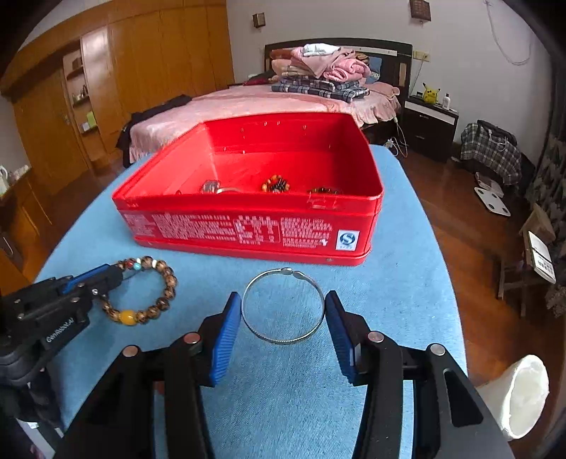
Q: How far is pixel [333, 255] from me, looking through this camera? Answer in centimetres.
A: 16.6 centimetres
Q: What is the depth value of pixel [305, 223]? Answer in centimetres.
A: 14.7 centimetres
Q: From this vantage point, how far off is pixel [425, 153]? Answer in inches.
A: 57.8 inches
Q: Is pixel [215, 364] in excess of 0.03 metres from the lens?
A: yes
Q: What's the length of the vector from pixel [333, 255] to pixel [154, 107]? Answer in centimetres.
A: 195.8 centimetres
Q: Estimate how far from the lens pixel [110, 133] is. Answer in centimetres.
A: 195.0 centimetres
